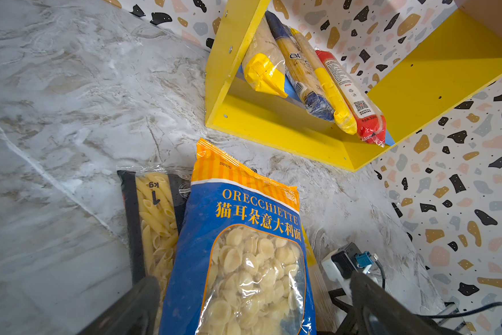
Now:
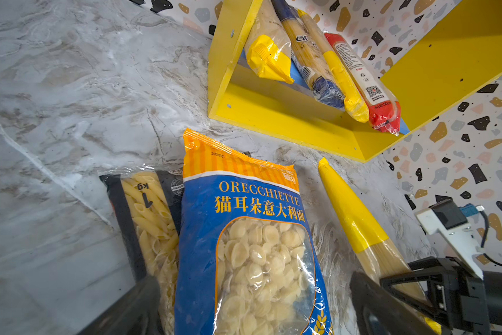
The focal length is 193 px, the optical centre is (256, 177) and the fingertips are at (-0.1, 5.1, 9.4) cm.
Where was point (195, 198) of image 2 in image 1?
[198, 201]
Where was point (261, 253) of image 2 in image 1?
[254, 263]
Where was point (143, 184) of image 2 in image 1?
[154, 183]
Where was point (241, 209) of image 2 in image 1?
[240, 217]
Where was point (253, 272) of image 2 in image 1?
[244, 280]
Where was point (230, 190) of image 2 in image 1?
[232, 198]
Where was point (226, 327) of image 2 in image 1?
[210, 329]
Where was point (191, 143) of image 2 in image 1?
[203, 152]
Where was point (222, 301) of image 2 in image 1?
[209, 301]
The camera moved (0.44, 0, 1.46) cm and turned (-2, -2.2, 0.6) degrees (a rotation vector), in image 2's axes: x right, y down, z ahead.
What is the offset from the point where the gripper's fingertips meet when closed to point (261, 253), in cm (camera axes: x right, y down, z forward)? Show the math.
Match in image 1: (254, 263)
Lens distortion: small
Without the rotation = (254, 263) rotated by (2, 2.2, -0.6) degrees = (262, 255)
Shift in y = 255 - 253 = 2 px, too small to triangulate
Estimated depth ≈ 19.8 cm
Right of the camera ≈ 0.6 cm
Down from the camera ≈ 7.3 cm
Offset = (right, down, depth) - fingertips = (0.6, 7.3, 19.8) - (-0.1, 5.1, 9.4) = (0.7, 2.2, 10.4) cm
Would the fingertips close on that exact spot? no
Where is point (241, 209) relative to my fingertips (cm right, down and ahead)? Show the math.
Match in image 1: (240, 217)
Lens distortion: small
Without the rotation = (240, 217) rotated by (2, 2.2, -0.6) degrees = (248, 210)
Shift in x = 248 - 241 = 7 px, too small to triangulate
Estimated depth ≈ 19.8 cm
Right of the camera ≈ -1.5 cm
Down from the camera ≈ 3.0 cm
Offset = (right, down, depth) - fingertips = (-1.5, 3.0, 19.8) - (-0.1, 5.1, 9.4) = (-1.4, -2.1, 10.4) cm
Would the fingertips close on that exact spot? no
